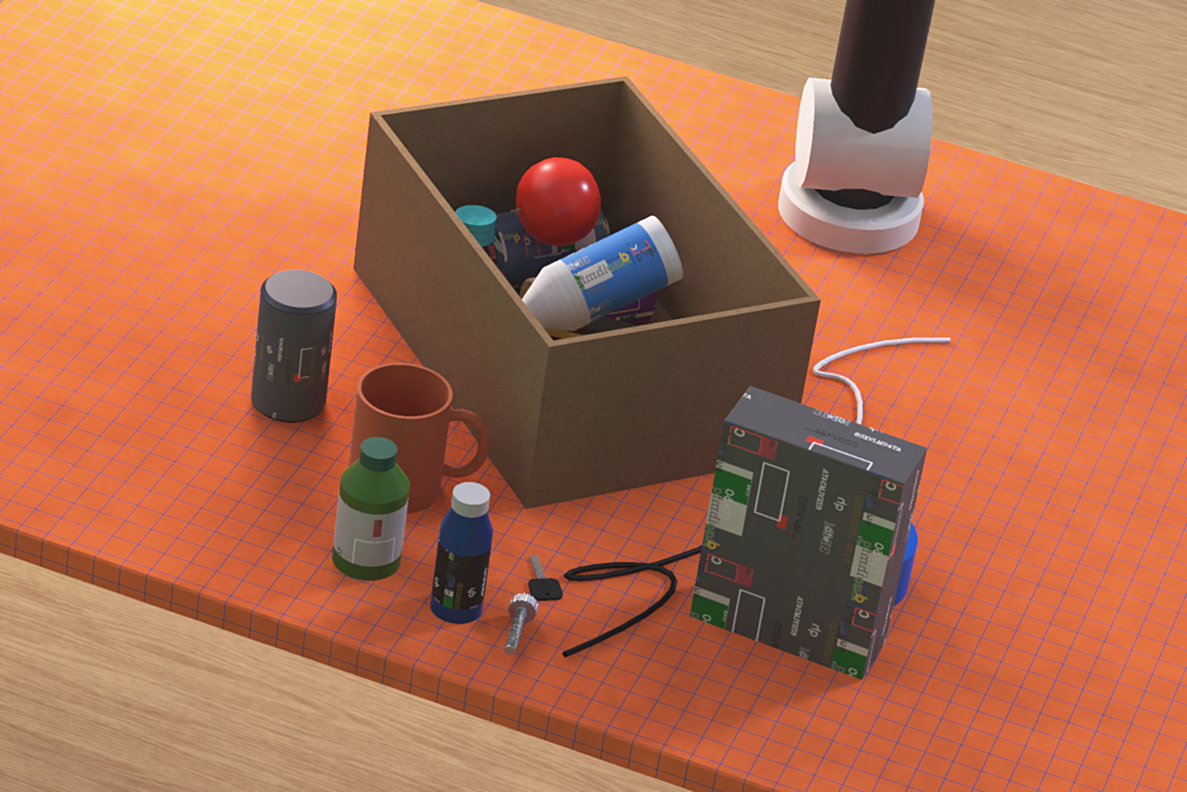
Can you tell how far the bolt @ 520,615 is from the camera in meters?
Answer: 3.19 m.
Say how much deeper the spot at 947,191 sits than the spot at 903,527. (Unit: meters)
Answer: 0.70 m.
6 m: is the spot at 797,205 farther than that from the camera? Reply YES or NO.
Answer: NO.
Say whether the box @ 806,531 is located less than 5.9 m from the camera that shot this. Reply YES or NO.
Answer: YES.
